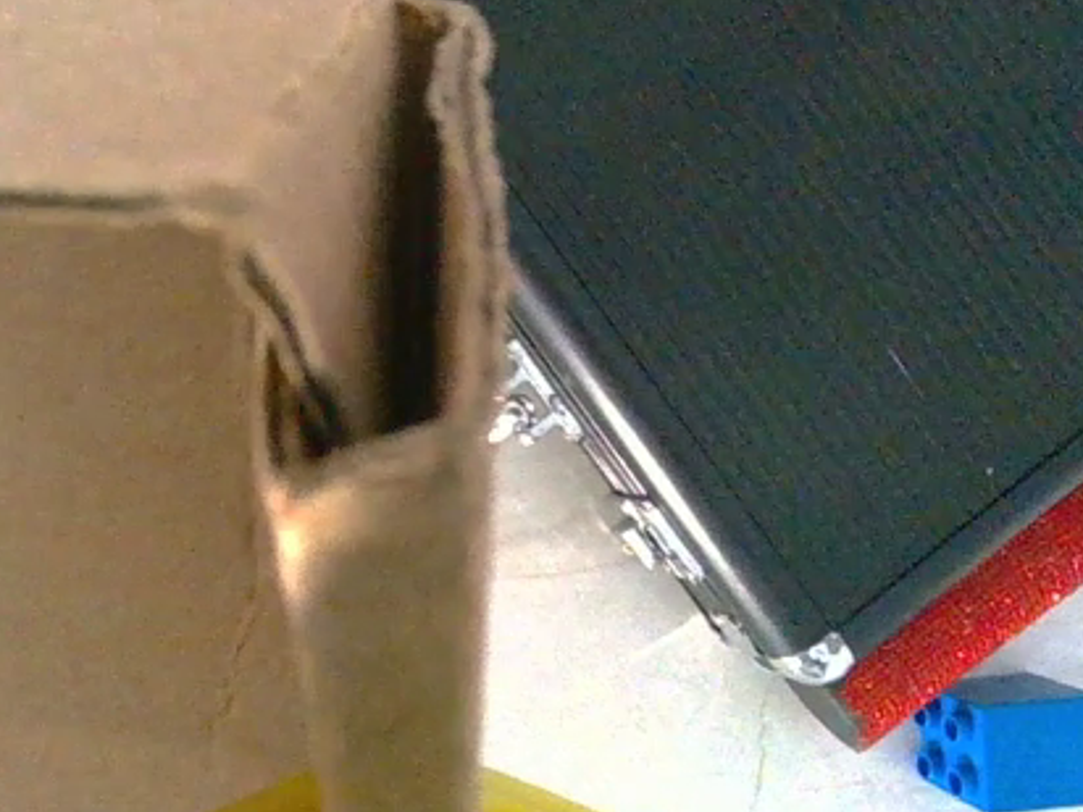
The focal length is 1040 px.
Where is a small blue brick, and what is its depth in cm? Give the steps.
Pixel: (1015, 742)
Endpoints: (1005, 677), (1016, 810)
Size in the image = √((1016 - 1005)² + (810 - 677)²) = 133 px
Physical size ≈ 4.0 cm
Depth = focal length · physical size / size in the image = 1040 · 4.0 / 133 = 31.3 cm
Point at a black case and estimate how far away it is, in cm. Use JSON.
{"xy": [868, 85], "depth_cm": 26.0}
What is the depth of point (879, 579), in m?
0.260
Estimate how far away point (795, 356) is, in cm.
25.9
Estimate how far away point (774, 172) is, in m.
0.259
